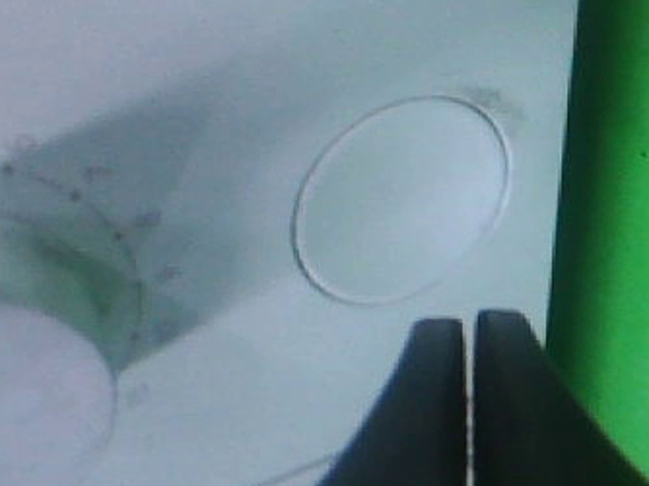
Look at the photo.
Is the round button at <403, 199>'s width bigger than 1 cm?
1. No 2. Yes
2

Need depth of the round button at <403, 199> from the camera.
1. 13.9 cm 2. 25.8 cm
1

